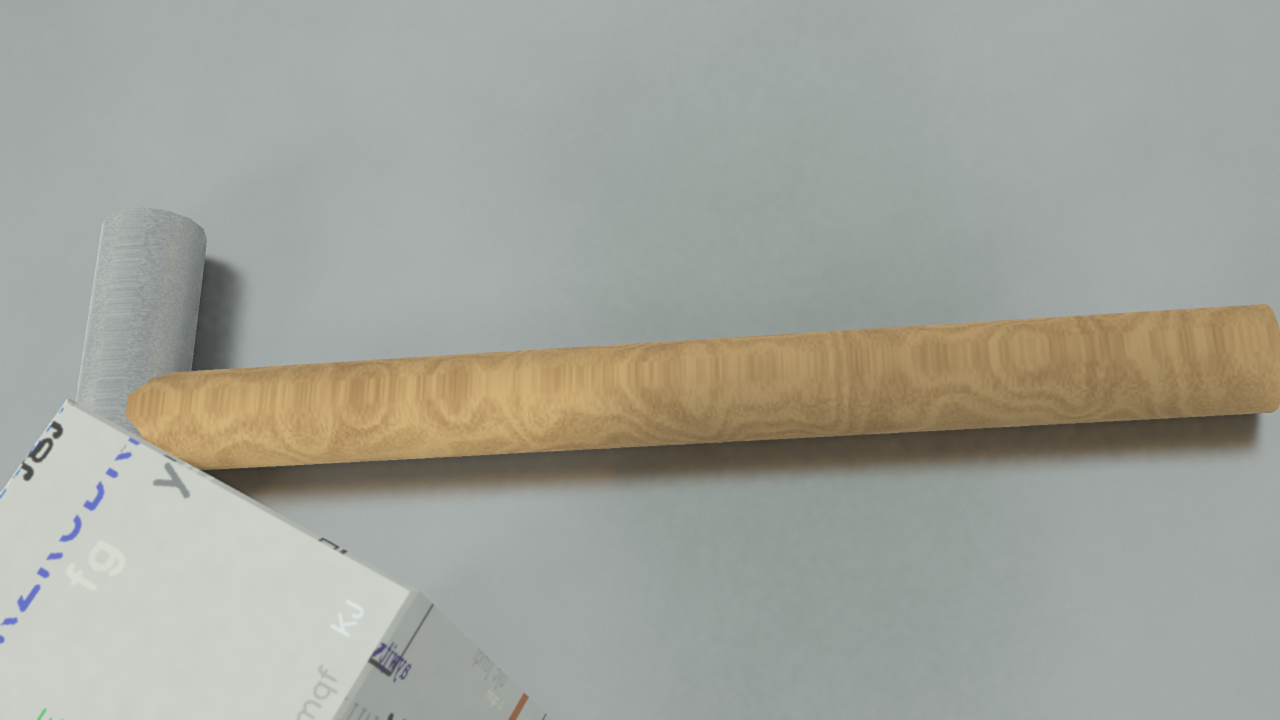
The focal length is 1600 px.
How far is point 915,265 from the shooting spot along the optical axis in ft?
1.326

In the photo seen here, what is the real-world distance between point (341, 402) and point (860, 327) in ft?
0.423

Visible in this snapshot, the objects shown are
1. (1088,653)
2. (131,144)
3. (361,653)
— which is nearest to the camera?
(361,653)

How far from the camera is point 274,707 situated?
22.2cm

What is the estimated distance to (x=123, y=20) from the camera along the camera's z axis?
47.4 cm

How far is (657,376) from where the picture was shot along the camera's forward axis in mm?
375

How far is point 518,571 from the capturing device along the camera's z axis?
0.388 meters

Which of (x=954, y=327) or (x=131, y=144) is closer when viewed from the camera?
(x=954, y=327)

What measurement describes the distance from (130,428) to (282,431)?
0.038 m

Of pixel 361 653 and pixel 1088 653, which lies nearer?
pixel 361 653

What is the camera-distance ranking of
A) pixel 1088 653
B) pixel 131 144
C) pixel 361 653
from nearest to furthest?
pixel 361 653, pixel 1088 653, pixel 131 144

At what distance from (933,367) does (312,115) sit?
0.635 ft

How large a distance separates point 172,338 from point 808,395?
0.162 metres

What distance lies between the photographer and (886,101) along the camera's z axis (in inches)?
16.71

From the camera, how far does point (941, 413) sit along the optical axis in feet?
1.207

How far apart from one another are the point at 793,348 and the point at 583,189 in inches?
3.37

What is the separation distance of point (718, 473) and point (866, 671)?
60 mm

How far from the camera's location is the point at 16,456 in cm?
42.1

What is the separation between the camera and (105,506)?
23.8 centimetres

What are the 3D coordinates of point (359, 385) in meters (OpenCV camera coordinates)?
(-0.067, 0.006, 0.386)

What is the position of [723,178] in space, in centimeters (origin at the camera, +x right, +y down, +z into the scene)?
(2.2, -4.8, 42.3)

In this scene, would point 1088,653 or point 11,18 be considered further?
point 11,18

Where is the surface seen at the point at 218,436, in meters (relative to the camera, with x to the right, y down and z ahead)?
(-0.102, 0.019, 0.389)
